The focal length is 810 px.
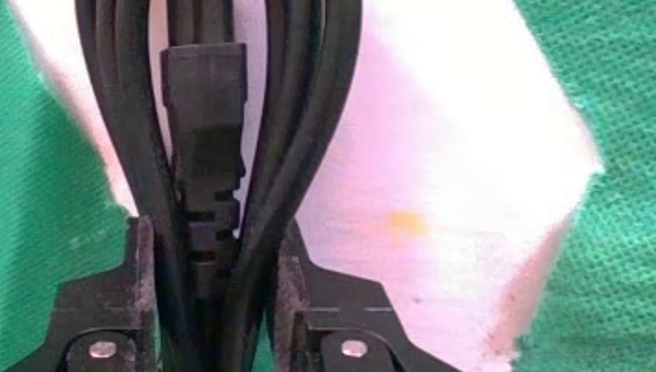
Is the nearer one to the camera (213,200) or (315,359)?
(315,359)

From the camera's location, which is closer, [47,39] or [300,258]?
[300,258]

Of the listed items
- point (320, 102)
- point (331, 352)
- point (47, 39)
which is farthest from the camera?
point (47, 39)

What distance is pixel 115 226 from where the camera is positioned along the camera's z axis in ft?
0.602

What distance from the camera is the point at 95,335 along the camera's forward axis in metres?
0.118

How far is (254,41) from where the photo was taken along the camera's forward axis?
16.8cm

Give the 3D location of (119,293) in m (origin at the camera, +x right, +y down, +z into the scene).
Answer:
(-0.035, 0.018, 0.131)

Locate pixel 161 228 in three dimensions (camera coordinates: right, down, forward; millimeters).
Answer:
(-32, 8, 152)

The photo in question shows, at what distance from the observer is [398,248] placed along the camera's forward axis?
17.0 centimetres

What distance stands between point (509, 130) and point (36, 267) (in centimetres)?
11.3

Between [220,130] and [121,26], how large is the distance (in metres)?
0.026

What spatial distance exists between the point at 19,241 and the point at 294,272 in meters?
0.083

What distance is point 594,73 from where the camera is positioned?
0.158m

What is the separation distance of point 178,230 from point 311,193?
0.032 metres

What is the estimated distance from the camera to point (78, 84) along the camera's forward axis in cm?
18.0

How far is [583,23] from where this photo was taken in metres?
0.157

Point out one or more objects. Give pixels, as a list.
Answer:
- power cord (213,65)

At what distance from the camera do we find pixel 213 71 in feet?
0.490
